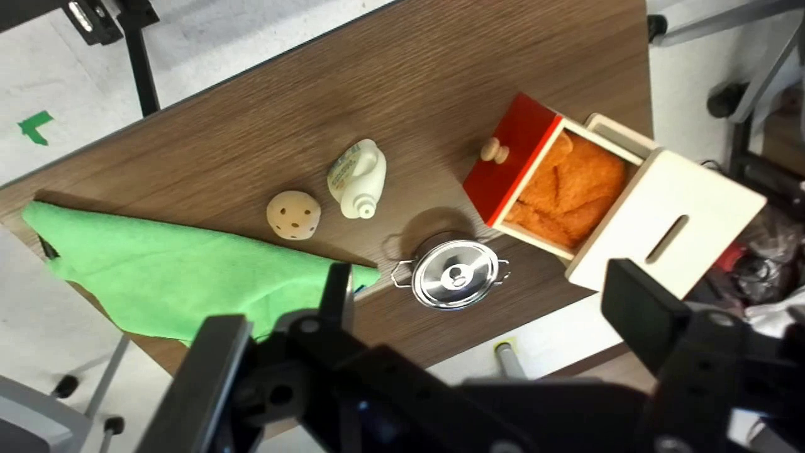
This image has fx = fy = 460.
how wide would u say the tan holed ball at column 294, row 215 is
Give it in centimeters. 5.2
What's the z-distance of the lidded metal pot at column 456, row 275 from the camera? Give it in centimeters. 52.1
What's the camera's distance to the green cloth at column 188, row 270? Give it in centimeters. 47.3
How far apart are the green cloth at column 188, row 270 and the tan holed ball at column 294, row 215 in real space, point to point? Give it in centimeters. 13.2
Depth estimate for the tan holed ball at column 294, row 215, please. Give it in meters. 0.440
